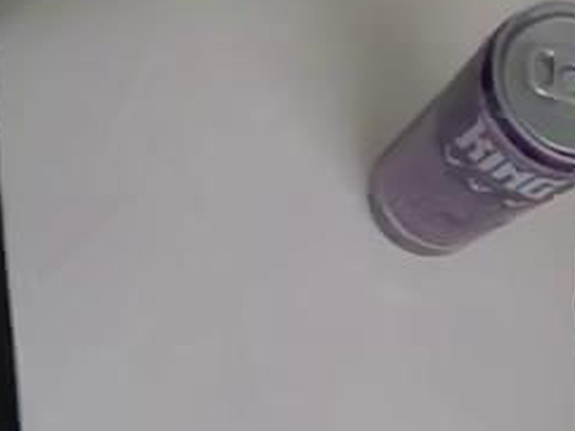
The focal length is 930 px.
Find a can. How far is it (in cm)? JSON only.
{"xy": [481, 155], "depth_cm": 29.9}
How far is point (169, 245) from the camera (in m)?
0.396
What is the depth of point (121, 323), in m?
0.384
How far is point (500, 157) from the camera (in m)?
0.291
